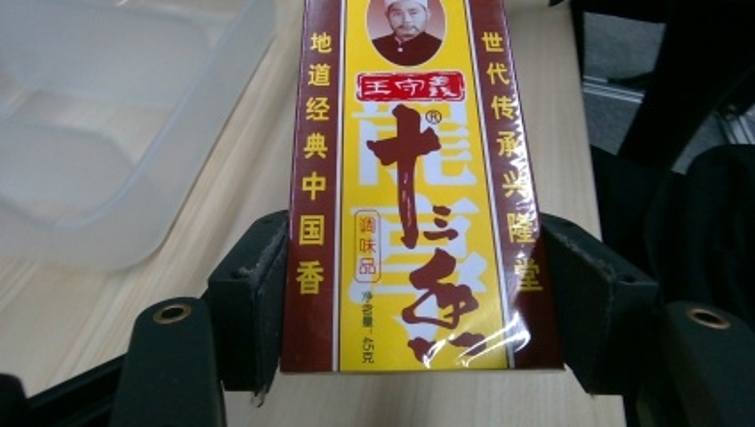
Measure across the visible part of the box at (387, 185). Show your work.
True span ≈ 5.3 cm
Edge pixels: (292, 185), (533, 185)
Span in the image = 533 - 292 = 241 px
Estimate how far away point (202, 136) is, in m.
0.201
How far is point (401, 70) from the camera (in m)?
0.097
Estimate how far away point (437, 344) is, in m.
0.074
